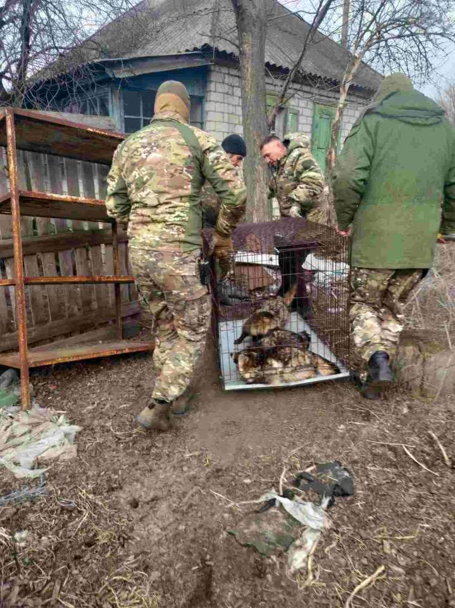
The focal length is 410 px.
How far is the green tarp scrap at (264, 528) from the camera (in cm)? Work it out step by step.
Edges: (247, 515), (287, 550)
Real size ~ 27.2 cm
Size in the image = sqrt((287 - 247)**2 + (550 - 515)**2) = 53 px
Distance from the camera = focal length * real size / size in the image = 410 * 27.2 / 53 = 210.4 cm
